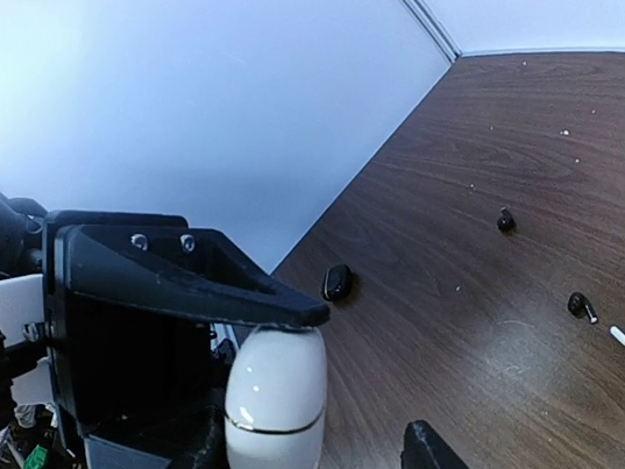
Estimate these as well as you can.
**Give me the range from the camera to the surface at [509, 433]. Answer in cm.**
26.3 cm

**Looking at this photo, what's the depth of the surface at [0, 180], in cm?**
54.8 cm

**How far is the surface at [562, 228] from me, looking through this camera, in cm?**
34.0 cm

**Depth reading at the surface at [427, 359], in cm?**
37.1 cm

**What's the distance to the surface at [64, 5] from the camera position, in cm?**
50.5 cm

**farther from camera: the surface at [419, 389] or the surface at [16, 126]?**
the surface at [16, 126]

